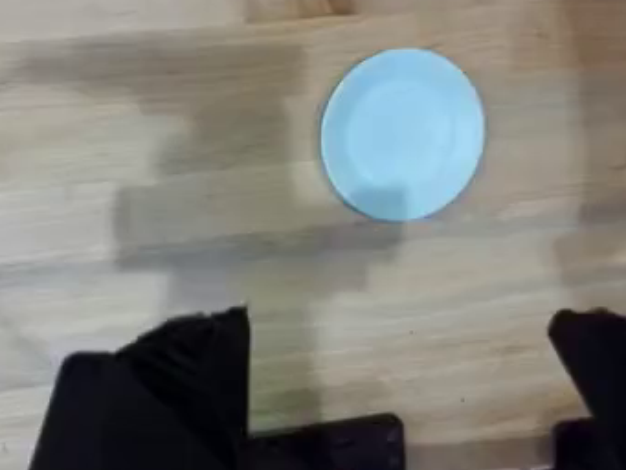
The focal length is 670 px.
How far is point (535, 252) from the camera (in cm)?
49.7
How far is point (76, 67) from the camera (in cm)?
42.6
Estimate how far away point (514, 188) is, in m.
0.48
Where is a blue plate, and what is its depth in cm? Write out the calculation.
Location: (404, 133)
Endpoints: (403, 50), (403, 219)
Apparent size = 219 - 50 = 169 px
Physical size ≈ 11.3 cm
Depth = focal length · physical size / apparent size = 670 · 11.3 / 169 = 44.8 cm
